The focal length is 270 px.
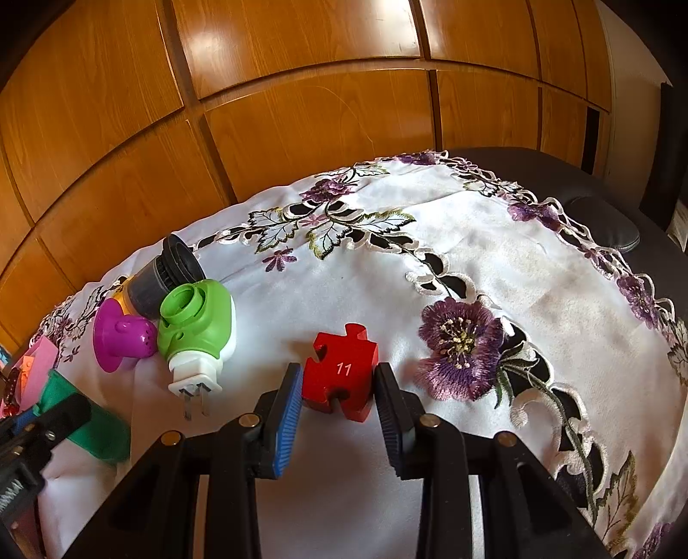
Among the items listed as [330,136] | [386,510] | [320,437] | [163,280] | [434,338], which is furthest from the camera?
[330,136]

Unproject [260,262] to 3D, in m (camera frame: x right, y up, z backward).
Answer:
(-0.064, 0.031, -0.213)

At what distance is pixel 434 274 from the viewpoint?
163 mm

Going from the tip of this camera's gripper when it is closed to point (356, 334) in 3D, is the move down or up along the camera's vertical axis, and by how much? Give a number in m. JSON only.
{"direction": "up", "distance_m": 0.020}

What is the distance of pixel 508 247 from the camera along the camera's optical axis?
6.74 inches

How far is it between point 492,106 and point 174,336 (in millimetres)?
643

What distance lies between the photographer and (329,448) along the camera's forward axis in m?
0.10

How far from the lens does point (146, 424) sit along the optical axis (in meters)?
0.12

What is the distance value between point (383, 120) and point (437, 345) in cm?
39.3

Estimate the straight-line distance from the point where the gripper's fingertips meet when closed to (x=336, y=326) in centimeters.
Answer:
3.2

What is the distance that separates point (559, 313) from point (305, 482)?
6.64 inches

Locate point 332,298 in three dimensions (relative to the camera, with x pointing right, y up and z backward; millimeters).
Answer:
(-4, 1, -169)

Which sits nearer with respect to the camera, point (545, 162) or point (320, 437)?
point (320, 437)

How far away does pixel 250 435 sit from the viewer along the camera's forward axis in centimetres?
7.1

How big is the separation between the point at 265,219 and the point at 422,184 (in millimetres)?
175

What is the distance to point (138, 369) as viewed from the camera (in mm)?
147

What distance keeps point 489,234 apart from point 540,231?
57 mm

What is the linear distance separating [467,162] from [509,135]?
1.037 feet

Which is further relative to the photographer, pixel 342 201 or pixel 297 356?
pixel 342 201

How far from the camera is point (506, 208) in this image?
21.0 centimetres

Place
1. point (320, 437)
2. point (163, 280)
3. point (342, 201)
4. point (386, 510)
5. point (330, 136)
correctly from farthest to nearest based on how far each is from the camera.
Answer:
point (330, 136) → point (342, 201) → point (163, 280) → point (320, 437) → point (386, 510)

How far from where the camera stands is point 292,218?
25.3cm

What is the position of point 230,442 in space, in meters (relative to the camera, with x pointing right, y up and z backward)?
(-0.032, -0.042, -0.066)

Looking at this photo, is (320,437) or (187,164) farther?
(187,164)

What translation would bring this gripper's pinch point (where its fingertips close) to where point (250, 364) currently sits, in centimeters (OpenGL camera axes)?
(-5.2, -0.1, -1.5)

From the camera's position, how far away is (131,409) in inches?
4.90

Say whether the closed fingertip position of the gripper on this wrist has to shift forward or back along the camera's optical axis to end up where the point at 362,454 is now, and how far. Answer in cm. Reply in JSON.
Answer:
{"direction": "back", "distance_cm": 2.9}
